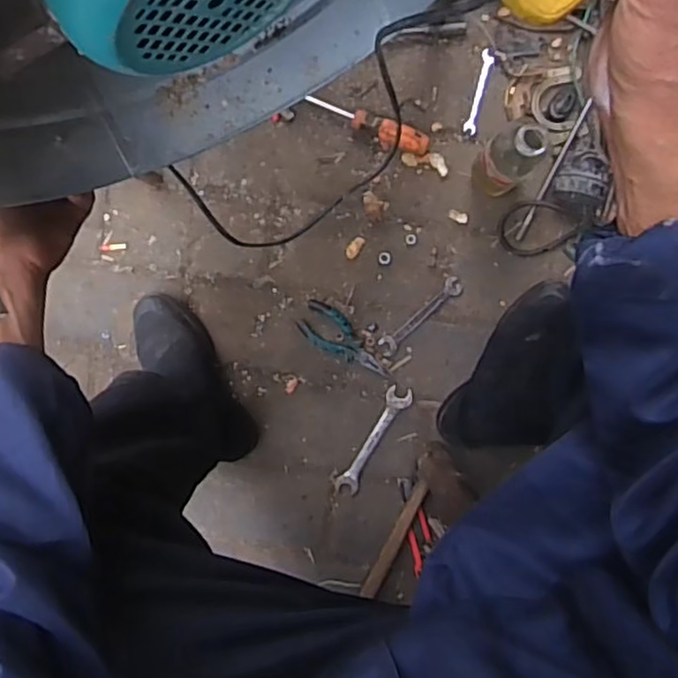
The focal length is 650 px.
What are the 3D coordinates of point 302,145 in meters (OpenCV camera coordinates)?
(-0.052, -0.276, 0.920)

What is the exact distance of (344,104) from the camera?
910 mm

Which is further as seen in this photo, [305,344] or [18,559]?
[305,344]

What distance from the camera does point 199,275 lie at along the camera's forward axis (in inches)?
37.03

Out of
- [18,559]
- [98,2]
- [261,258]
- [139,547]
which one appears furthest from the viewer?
[261,258]

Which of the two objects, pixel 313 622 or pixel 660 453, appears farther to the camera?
pixel 313 622

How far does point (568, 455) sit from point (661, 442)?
9.6cm

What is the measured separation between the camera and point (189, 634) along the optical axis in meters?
0.499

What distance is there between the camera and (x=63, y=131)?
17.82 inches

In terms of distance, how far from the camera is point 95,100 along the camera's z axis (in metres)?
0.477

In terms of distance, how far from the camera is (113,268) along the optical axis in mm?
955

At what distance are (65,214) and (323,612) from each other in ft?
1.256

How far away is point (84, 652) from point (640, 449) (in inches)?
13.98

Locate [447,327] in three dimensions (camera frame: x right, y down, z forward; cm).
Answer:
(15.5, -1.6, 92.5)

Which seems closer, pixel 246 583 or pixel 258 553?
pixel 246 583

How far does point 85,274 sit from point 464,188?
56.8 cm

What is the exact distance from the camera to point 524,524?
504 millimetres

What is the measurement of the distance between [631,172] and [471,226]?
22.56 inches

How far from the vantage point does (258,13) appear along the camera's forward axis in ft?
1.141

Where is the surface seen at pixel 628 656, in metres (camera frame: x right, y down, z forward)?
(0.137, 0.151, 0.307)

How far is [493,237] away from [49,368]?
65.8cm

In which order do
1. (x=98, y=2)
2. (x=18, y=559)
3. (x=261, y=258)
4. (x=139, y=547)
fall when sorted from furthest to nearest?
1. (x=261, y=258)
2. (x=139, y=547)
3. (x=18, y=559)
4. (x=98, y=2)

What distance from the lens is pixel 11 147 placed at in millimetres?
420
